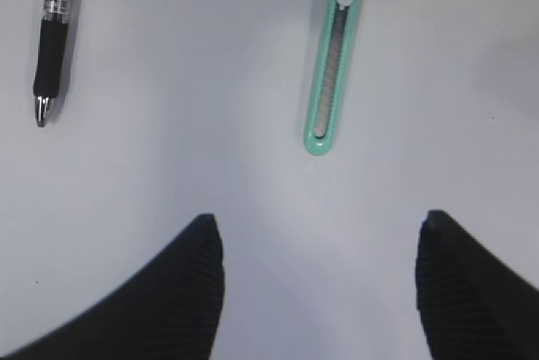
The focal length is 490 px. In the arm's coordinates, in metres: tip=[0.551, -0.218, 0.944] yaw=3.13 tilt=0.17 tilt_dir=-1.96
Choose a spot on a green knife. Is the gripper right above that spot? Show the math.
Green knife: pixel (337, 52)
Spot straight below the gripper: (294, 97)
Error right in the picture ≈ 0.023 m
Error up in the picture ≈ 0.024 m
Picture right, in the arm's axes = (cos(yaw), sin(yaw)) = (cos(3.13), sin(3.13)) = (-1.000, 0.012)
Picture up, in the arm's axes = (-sin(yaw), cos(yaw)) = (-0.012, -1.000)
Move = error right × picture right + error up × picture up = 0.023 × (-1.000, 0.012) + 0.024 × (-0.012, -1.000) = (-0.023, -0.024) m
Target = tip + move = (0.551, -0.218) + (-0.023, -0.024) = (0.528, -0.242) m
Length of the move = √((-0.023)² + (-0.024)²) = 0.033 m
Lined up (within 0.02 m)? 0.033 ≥ 0.02, so no
